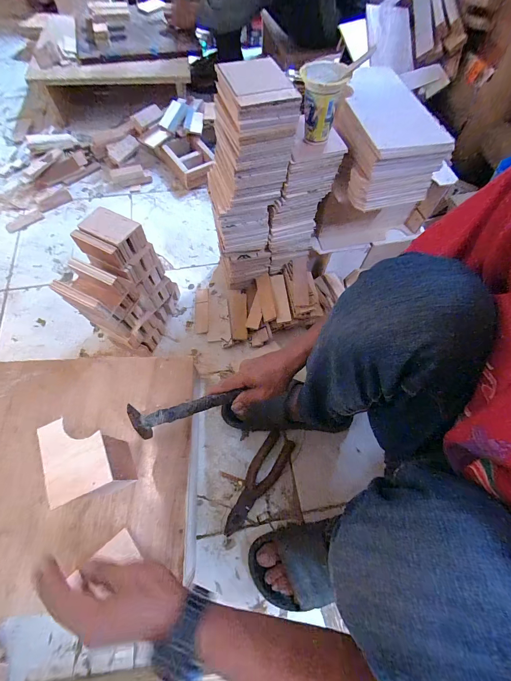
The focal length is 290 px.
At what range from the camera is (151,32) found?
961 mm

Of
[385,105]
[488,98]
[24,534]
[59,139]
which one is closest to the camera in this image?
[24,534]

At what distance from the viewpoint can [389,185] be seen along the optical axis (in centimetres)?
49.4

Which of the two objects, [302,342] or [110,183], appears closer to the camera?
[302,342]

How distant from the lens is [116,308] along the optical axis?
0.525m

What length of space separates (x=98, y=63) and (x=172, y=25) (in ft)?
0.993

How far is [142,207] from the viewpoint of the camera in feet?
2.805

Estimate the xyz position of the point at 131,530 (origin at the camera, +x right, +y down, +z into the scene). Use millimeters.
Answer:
(-174, 264, 411)

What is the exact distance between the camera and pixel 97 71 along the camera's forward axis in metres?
0.904

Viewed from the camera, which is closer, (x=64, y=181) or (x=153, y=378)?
(x=153, y=378)

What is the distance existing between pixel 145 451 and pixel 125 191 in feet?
2.597

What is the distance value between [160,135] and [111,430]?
88.7cm

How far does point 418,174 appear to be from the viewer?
0.495 metres

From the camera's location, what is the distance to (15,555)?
0.399 meters

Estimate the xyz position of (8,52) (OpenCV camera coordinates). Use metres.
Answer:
(-0.994, -1.160, 1.188)

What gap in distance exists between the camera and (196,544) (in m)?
0.518

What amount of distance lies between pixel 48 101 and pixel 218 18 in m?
0.700

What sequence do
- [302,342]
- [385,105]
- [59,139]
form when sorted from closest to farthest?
[385,105]
[302,342]
[59,139]

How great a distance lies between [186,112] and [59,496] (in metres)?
1.070

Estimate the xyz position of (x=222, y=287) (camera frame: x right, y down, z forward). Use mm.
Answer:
(-84, -132, 741)

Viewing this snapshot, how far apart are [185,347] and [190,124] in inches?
30.75

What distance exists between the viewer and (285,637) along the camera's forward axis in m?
0.272
